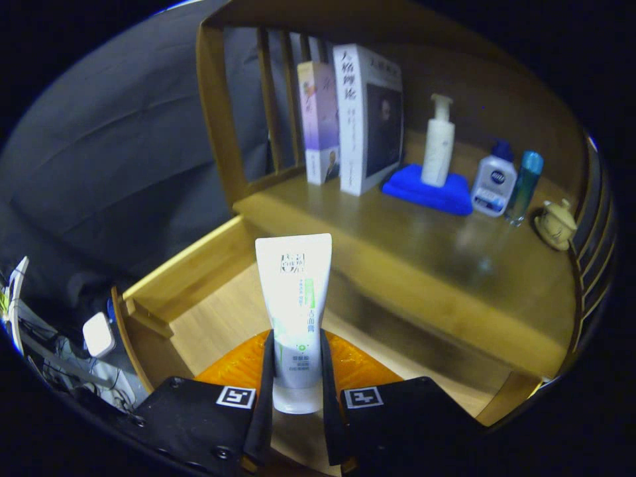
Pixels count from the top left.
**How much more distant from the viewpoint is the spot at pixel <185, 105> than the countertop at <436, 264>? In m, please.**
0.31

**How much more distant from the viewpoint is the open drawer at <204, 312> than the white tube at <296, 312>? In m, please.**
0.16

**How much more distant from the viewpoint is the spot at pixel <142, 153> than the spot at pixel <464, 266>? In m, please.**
0.32

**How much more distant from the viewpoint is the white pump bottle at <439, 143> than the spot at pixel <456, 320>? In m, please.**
0.12

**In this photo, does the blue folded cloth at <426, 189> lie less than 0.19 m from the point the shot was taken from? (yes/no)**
no

